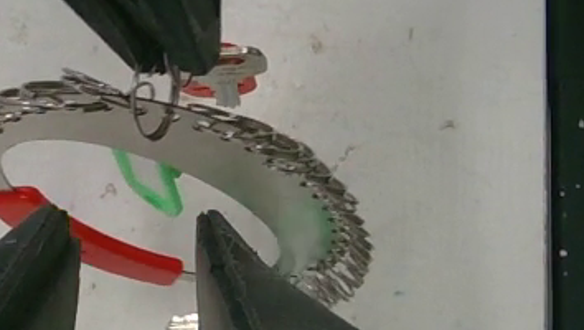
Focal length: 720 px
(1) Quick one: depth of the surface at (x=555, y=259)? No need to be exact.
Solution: Around 29 cm
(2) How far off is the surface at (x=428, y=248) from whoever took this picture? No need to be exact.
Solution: Around 30 cm
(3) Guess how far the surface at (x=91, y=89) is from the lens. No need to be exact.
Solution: Around 16 cm
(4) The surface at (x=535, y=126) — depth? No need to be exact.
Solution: Around 32 cm
